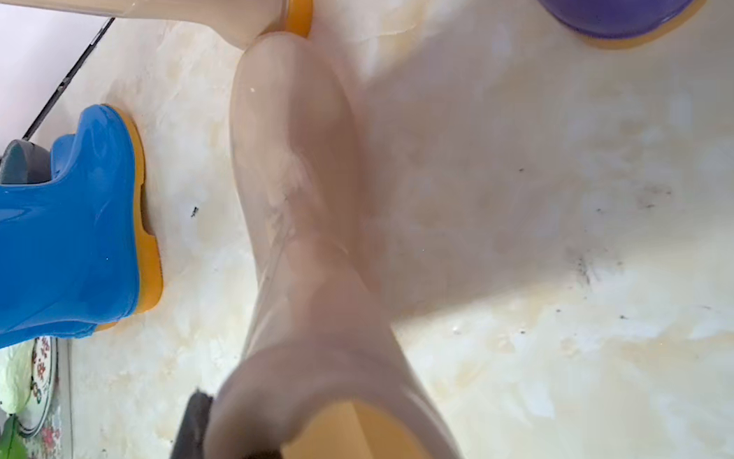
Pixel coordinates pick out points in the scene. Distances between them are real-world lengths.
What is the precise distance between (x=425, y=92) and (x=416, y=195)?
0.201 ft

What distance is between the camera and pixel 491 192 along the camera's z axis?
29.5 cm

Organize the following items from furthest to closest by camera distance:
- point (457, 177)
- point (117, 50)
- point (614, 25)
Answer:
1. point (117, 50)
2. point (457, 177)
3. point (614, 25)

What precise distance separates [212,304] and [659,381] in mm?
305

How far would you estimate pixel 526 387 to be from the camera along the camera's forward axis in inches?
11.44

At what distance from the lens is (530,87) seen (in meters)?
0.282

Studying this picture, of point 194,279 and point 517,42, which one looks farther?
point 194,279

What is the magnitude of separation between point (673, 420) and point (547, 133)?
126mm

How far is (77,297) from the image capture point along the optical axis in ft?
1.284

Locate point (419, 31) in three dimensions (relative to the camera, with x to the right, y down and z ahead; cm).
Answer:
(3.3, -12.0, 31.2)

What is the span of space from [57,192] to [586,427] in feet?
1.429

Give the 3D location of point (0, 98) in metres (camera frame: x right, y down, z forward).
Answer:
(-0.595, -0.193, 0.629)

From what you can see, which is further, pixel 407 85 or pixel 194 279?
pixel 194 279

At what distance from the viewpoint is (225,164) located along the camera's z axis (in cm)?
41.3

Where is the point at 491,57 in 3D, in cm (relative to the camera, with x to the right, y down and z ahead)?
(6.9, -9.4, 29.1)

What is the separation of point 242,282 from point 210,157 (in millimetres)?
114

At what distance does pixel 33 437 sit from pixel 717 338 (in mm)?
731

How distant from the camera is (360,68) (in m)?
0.336

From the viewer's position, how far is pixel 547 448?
0.942ft

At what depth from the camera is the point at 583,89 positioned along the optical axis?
10.64 inches

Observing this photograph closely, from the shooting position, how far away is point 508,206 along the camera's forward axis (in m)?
0.290

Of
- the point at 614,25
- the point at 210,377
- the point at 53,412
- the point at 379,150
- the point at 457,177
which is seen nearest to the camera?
the point at 614,25

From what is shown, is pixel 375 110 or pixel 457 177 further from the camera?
pixel 375 110
